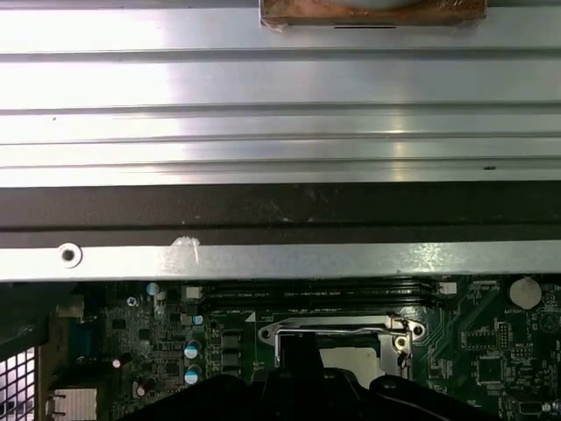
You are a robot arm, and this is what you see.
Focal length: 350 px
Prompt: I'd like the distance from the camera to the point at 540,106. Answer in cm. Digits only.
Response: 24.7

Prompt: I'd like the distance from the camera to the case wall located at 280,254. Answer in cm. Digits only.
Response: 6.7

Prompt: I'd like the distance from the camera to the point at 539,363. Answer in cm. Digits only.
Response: 21.5

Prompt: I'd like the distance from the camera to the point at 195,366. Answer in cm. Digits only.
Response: 21.0

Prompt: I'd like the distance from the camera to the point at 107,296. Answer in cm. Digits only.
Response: 21.3

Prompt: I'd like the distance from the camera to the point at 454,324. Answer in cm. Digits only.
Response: 21.5

